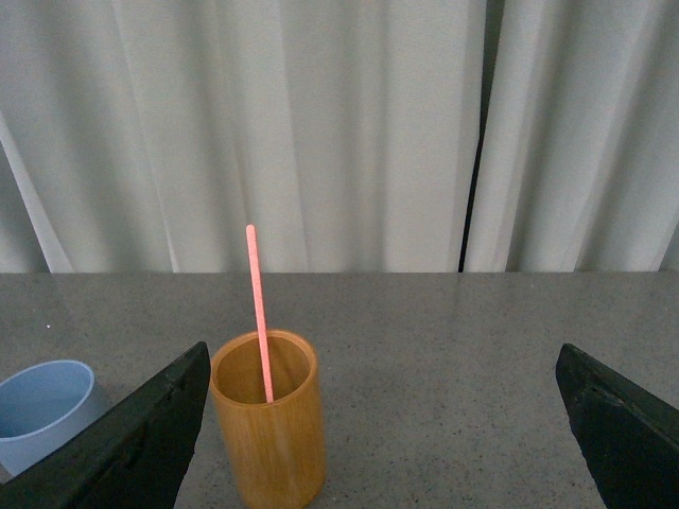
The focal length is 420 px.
[request] Side offset from my fingertips to the cup at (272, 439)?
a: right 0.054m b: left 0.054m
[reply] b
[request] Let me know the depth of the cup at (272, 439).
a: 0.109m b: 0.176m c: 0.285m
[reply] c
[request] What's the vertical misalignment between the gripper heading and the cup at (272, 439), seen in the wrist cam?
a: down 0.179m b: up 0.179m
[reply] a
